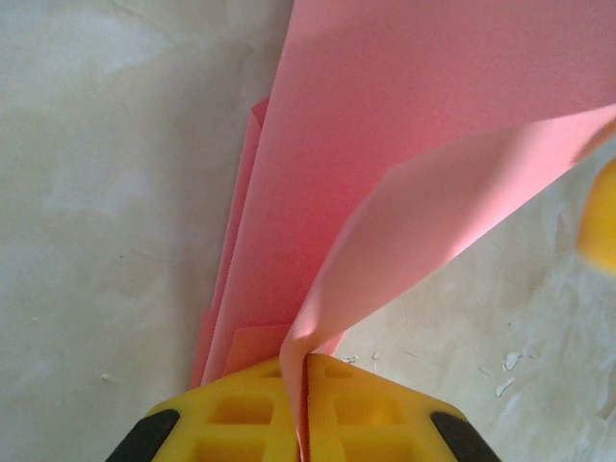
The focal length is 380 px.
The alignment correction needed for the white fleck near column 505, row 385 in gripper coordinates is 76 millimeters right and 41 millimeters down.
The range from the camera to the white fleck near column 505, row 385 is 141 millimeters.
